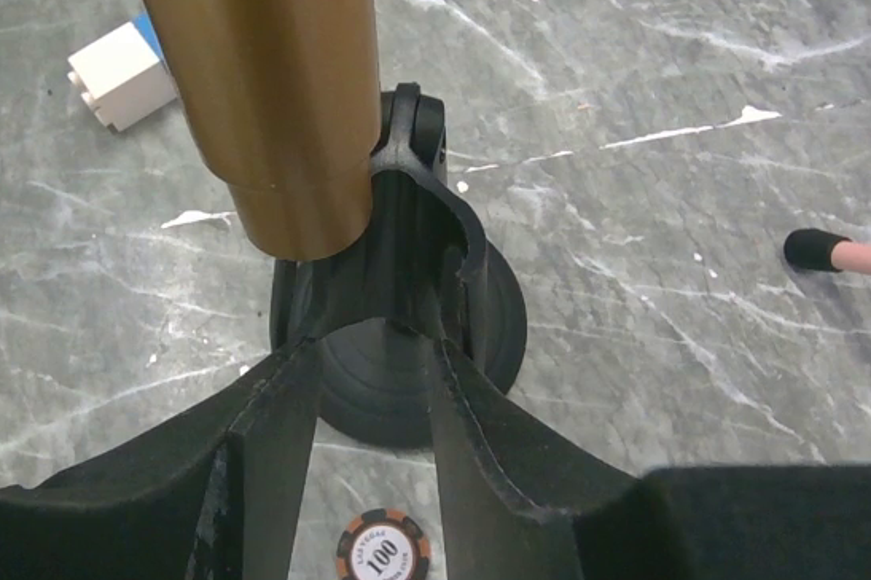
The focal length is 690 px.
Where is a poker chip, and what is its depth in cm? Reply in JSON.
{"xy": [382, 558], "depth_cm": 29.5}
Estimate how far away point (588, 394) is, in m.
0.319
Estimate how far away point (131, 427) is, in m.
0.319
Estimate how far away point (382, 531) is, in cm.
29.9
